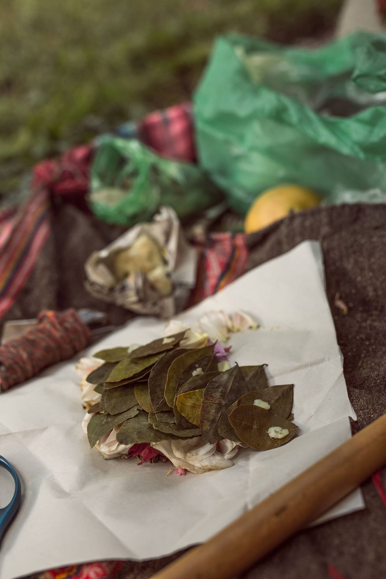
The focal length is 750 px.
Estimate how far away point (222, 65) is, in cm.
71.1
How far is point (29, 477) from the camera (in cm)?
46.1
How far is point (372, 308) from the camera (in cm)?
53.2
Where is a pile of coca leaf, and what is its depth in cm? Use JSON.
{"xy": [187, 398], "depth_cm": 46.0}
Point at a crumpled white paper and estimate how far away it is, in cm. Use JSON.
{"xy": [139, 281], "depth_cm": 61.3}
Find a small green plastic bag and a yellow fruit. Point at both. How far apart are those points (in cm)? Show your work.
Small green plastic bag: pixel (144, 184), depth ≈ 70.6 cm
Yellow fruit: pixel (278, 205), depth ≈ 65.8 cm
Gap across the image ≈ 12.3 cm
Depth gap = 70.6 - 65.8 = 4.8 cm
Straight-line distance = sqrt(gap across the image^2 + depth gap^2) = sqrt(12.3^2 + 4.8^2) = 13.2 cm
